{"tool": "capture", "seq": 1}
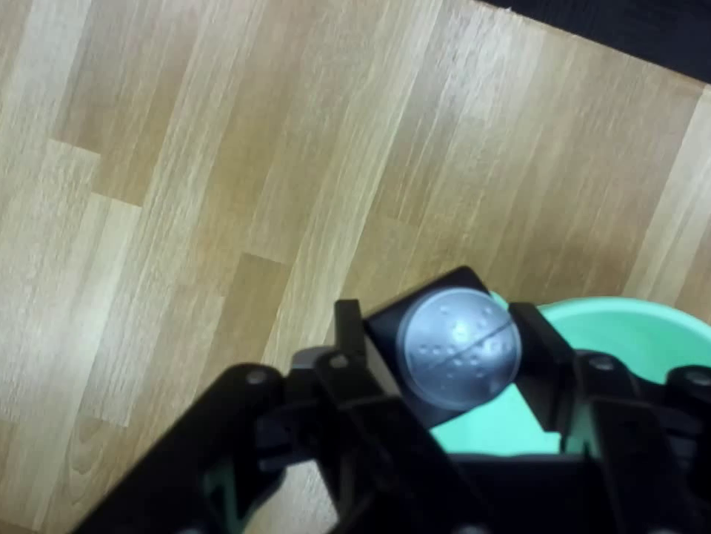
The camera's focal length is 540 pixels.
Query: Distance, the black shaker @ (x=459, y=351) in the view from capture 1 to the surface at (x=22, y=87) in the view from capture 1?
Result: 9.9 in
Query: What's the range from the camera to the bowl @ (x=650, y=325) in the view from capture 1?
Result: 9.2 in
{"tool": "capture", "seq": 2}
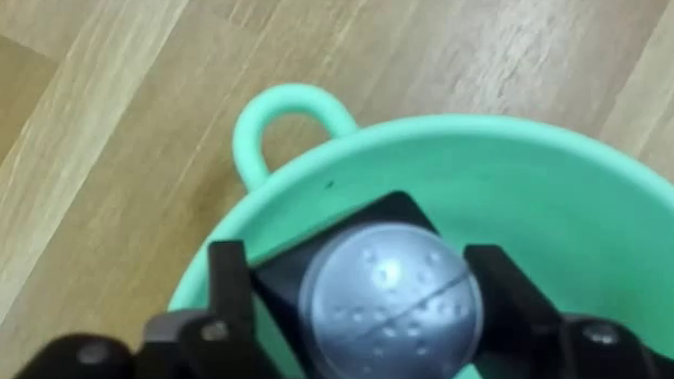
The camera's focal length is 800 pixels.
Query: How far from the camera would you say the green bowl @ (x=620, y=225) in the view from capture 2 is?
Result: 8.6 in
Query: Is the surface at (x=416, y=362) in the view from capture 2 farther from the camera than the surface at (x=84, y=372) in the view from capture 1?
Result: no
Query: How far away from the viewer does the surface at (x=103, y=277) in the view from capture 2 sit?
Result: 9.8 in
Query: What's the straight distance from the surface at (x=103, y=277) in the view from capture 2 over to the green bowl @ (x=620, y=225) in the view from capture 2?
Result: 5.9 in
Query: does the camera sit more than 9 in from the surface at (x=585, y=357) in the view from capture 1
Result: no
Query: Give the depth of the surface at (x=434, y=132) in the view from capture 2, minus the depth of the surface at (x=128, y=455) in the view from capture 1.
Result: -3.1 in
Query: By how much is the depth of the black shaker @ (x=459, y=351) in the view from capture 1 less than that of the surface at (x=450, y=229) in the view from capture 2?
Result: 4.0 in
